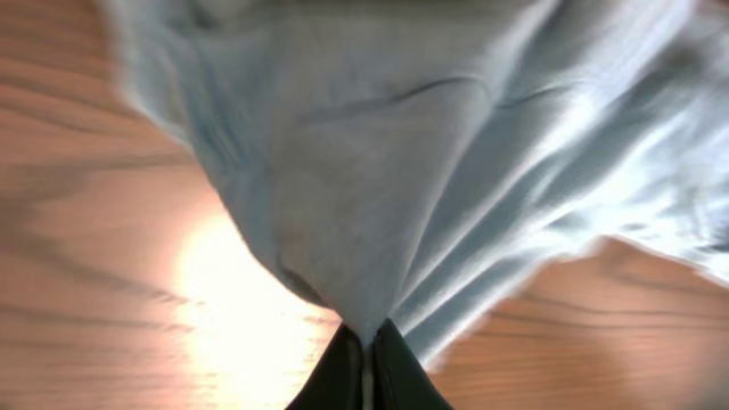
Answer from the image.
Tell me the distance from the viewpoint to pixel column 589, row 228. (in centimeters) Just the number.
21.7
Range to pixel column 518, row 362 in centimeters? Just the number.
23.6
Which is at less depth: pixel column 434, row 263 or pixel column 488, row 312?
pixel column 434, row 263
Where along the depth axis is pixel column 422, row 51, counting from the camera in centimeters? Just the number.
15.6
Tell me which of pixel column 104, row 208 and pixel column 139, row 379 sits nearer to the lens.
pixel column 104, row 208
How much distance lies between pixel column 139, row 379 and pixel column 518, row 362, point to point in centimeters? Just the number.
21.4
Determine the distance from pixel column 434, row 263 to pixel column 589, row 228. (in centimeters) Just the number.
10.3
